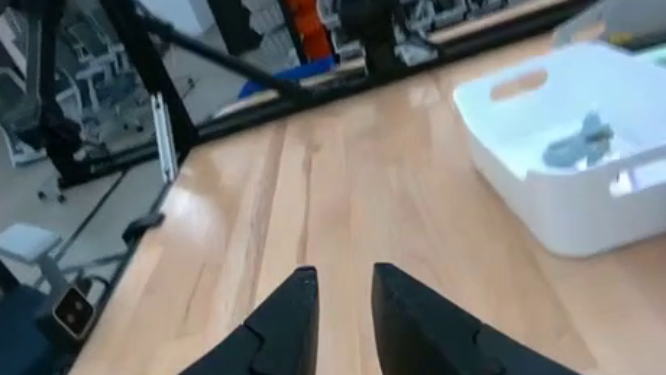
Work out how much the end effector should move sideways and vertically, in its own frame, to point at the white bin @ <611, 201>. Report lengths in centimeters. To center the white bin @ <611, 201> on the tool axis, the gripper moves 20.0 centimetres right and 5.4 centimetres down.
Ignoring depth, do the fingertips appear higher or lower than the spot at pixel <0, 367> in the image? The fingertips are higher in the image.
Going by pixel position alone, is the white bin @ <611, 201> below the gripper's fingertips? No.
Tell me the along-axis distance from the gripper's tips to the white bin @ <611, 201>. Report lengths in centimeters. Roughly 19.8 centimetres.
